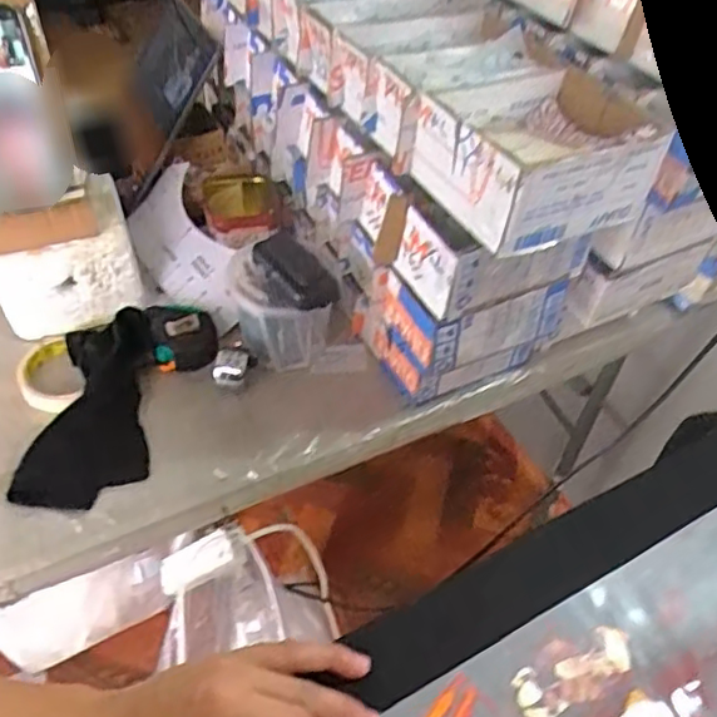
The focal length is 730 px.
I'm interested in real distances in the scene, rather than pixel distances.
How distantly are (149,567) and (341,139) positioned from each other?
897mm

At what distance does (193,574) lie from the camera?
767mm

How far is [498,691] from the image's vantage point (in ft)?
1.470

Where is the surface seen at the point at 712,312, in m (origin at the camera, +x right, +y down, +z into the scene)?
(0.509, -0.066, 1.048)

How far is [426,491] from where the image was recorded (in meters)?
1.642

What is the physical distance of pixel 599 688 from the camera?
1.490 ft

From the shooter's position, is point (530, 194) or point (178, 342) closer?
point (530, 194)

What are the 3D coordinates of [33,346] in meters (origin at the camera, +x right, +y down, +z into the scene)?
(-0.360, -0.013, 0.806)

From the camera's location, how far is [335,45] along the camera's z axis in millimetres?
654

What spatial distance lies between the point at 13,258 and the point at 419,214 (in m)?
0.427

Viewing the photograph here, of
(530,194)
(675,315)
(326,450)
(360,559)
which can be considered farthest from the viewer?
(360,559)

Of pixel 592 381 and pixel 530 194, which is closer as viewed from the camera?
pixel 530 194

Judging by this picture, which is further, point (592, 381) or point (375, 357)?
point (592, 381)

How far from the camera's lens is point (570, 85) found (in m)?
0.638

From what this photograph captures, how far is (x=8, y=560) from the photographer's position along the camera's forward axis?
0.627 meters

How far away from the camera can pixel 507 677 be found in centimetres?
45.4

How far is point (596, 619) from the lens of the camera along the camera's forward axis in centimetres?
48.3

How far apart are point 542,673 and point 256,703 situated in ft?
0.599

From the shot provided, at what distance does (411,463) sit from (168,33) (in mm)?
1021

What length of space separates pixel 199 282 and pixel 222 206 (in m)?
0.129

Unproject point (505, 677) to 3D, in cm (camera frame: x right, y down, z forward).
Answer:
(9.2, 19.9, 45.4)

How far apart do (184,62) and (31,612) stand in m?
0.850

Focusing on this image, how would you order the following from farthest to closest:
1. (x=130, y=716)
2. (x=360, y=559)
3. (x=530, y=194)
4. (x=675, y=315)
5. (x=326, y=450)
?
(x=360, y=559), (x=675, y=315), (x=326, y=450), (x=530, y=194), (x=130, y=716)
